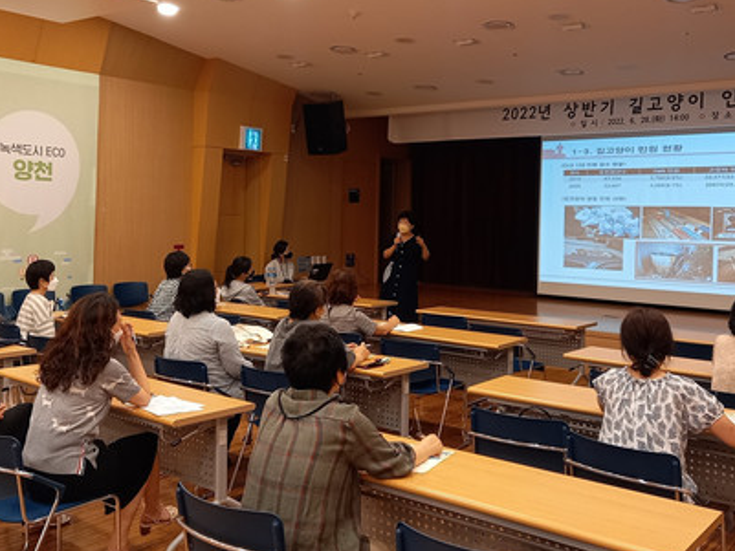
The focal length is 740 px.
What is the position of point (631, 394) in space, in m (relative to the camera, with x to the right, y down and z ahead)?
(1.03, 0.46, 2.94)

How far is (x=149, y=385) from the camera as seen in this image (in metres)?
3.60

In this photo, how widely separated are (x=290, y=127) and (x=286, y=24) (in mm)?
3097

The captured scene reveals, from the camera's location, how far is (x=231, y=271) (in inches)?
276

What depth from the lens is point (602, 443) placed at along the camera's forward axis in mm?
2831

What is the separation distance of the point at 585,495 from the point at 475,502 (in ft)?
1.19

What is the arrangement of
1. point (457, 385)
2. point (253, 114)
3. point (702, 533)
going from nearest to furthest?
point (702, 533), point (457, 385), point (253, 114)

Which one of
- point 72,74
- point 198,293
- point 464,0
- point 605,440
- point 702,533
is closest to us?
point 702,533

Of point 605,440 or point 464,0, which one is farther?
point 464,0

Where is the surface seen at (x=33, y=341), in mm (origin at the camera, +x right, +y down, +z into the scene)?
(-2115, 415, 4719)

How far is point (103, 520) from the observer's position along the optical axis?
3.96 metres

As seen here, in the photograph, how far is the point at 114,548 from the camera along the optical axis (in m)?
3.34

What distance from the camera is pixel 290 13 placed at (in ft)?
24.1

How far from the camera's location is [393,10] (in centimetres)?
698

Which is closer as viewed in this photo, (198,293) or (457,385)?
(198,293)

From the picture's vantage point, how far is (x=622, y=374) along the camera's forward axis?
9.92 ft

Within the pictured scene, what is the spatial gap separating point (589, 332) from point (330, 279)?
4.59 meters

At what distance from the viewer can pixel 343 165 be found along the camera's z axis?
1258 centimetres

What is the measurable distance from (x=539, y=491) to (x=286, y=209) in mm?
9392

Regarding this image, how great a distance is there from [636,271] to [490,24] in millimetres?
4417

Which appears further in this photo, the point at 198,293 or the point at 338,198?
the point at 338,198

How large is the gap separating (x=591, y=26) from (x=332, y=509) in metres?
6.12

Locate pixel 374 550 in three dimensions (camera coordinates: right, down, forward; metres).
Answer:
(0.02, 0.89, 2.45)
